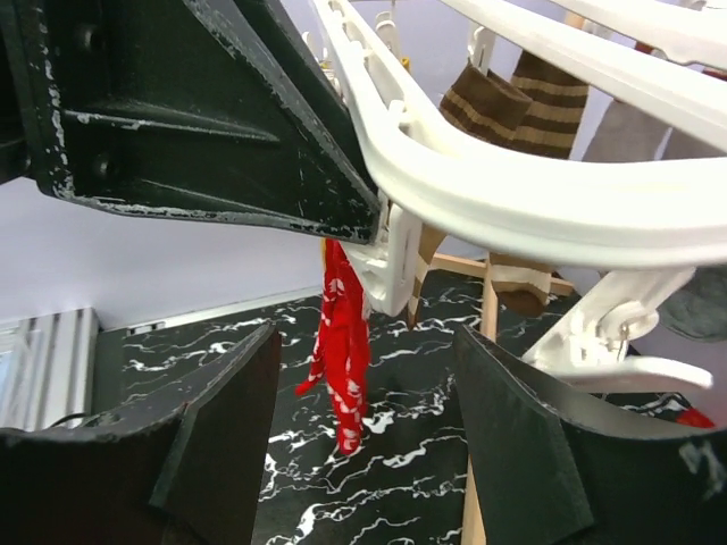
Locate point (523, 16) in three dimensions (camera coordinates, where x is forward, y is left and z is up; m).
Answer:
(0.215, -0.076, 0.128)

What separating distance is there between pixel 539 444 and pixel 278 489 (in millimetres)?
465

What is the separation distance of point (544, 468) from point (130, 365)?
2.030ft

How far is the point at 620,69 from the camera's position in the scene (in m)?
0.160

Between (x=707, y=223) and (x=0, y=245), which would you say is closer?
(x=707, y=223)

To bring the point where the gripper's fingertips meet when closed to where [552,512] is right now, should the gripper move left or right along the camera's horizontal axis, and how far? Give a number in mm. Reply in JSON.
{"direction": "right", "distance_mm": 31}

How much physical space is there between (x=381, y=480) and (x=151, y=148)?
46.2 centimetres

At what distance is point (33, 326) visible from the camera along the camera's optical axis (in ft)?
2.005

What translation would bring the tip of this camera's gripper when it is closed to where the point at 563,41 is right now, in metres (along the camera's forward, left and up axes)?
(0.038, -0.085, 0.120)

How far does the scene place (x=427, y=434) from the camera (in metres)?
0.537

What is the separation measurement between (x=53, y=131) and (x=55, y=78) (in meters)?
0.012

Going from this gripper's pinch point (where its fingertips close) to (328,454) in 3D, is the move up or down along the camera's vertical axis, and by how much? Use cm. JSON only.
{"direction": "down", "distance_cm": 18.5}

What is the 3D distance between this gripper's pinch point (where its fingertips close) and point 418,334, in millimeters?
517

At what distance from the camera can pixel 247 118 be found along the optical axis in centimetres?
11.1

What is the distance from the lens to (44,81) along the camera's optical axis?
96mm

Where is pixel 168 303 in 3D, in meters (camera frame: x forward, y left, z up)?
(0.678, 0.305, -0.040)

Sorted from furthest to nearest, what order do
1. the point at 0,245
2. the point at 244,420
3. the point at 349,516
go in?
the point at 0,245 > the point at 349,516 > the point at 244,420

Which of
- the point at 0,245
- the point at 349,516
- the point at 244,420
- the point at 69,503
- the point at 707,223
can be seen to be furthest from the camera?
the point at 0,245

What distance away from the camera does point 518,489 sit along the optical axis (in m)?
0.084

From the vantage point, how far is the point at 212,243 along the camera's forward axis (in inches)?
25.17

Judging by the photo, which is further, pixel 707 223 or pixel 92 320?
pixel 92 320

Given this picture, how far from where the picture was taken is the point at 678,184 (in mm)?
83

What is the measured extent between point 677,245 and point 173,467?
0.095 m

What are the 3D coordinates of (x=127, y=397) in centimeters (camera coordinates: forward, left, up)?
(54.4, 29.6, -14.9)

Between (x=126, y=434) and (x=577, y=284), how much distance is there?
781 millimetres

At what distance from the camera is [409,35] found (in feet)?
1.832

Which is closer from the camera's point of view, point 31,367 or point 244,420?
point 244,420
